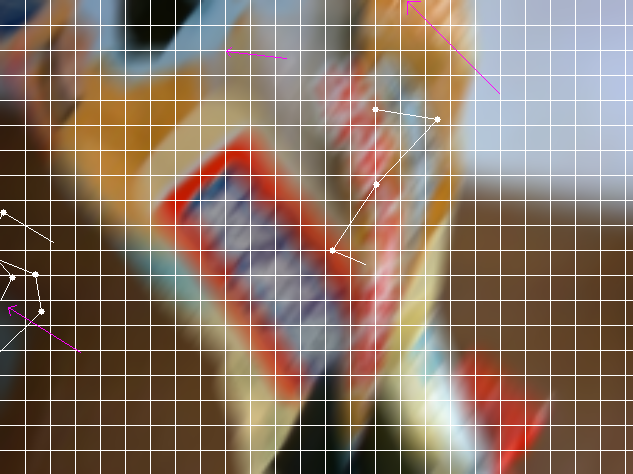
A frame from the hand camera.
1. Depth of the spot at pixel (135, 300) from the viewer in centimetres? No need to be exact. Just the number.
49
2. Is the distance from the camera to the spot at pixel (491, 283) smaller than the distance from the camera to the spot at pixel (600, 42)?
No
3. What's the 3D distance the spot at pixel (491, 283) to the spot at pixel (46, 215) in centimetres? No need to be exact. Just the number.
56
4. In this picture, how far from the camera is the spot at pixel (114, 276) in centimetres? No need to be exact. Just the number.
50
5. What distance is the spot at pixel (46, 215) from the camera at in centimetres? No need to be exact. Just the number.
52
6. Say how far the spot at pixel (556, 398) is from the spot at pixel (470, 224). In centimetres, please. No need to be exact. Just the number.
26
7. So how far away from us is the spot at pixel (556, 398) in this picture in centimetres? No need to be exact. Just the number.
52
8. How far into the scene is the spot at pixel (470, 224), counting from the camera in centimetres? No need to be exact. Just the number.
61
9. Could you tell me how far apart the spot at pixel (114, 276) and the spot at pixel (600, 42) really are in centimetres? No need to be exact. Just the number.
59
